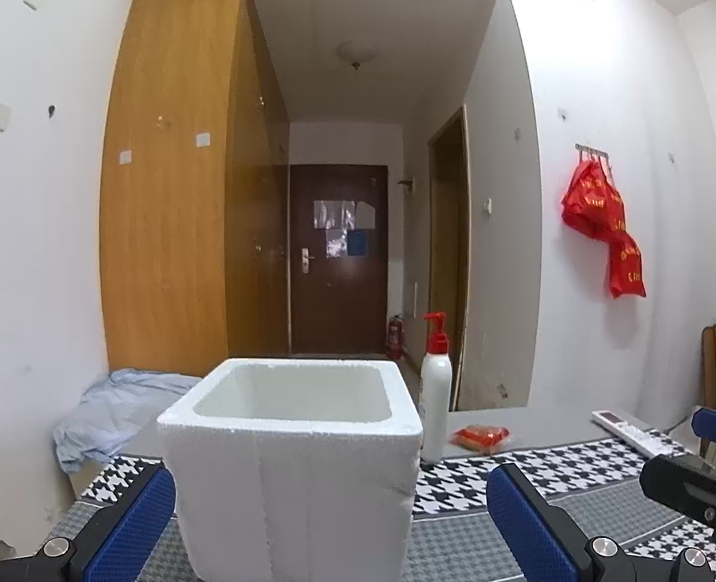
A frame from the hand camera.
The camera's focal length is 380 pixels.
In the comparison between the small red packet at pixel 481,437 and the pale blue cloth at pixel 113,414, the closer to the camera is the small red packet.
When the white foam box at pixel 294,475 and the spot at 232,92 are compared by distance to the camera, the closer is the white foam box at pixel 294,475.
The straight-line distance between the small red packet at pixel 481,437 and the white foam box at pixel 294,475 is 371 millimeters.
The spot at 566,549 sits 61 millimeters from the camera.
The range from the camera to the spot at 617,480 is 378 millimeters.
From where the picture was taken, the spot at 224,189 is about 1395 millimeters away.
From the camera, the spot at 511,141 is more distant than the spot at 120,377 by 283 millimeters.
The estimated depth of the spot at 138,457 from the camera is 433 millimeters.
